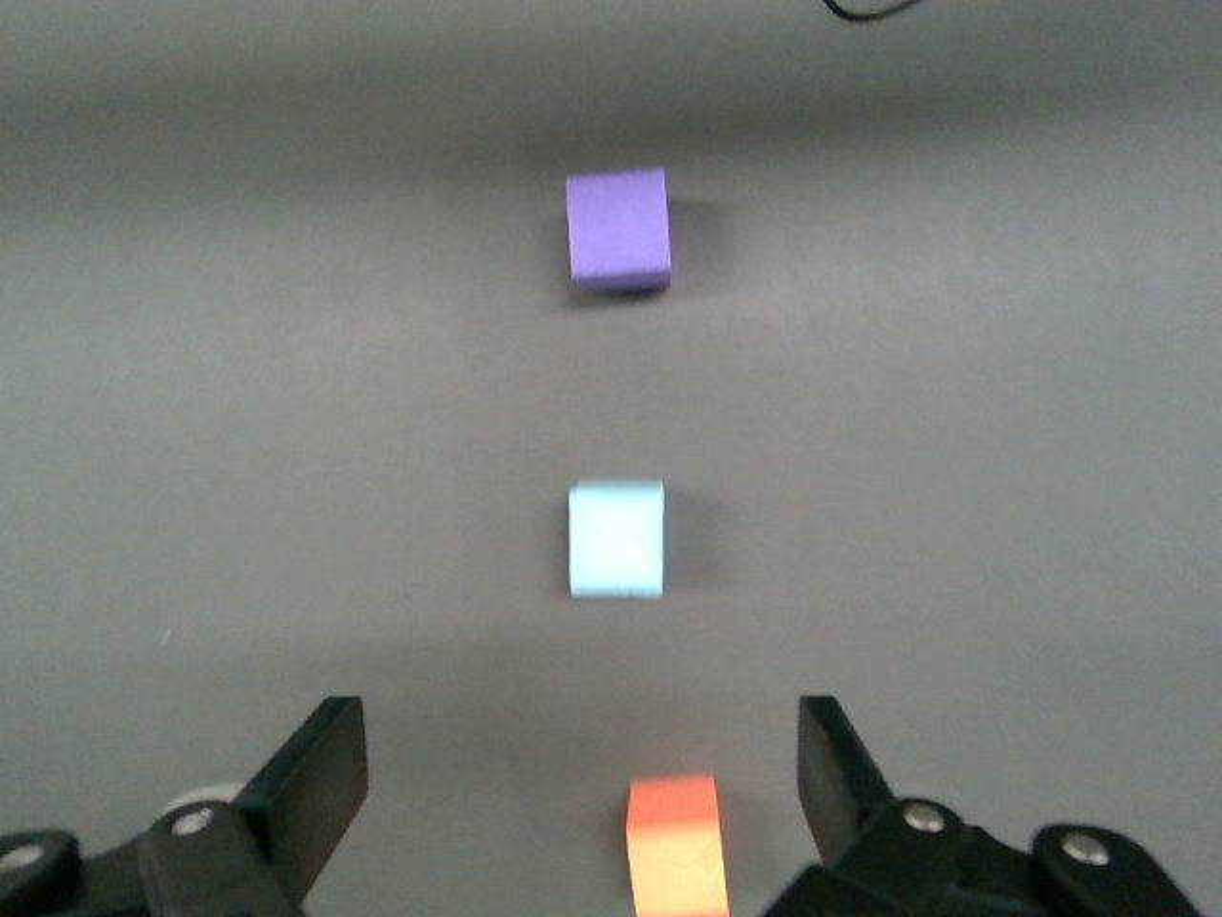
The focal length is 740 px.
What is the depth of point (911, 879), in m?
0.092
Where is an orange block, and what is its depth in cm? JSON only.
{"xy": [676, 841], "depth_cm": 47.6}
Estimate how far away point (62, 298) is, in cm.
54.3
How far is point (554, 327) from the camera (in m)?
0.517
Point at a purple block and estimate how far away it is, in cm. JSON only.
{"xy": [619, 228], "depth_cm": 45.6}
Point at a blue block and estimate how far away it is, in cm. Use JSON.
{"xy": [615, 537], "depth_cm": 48.4}
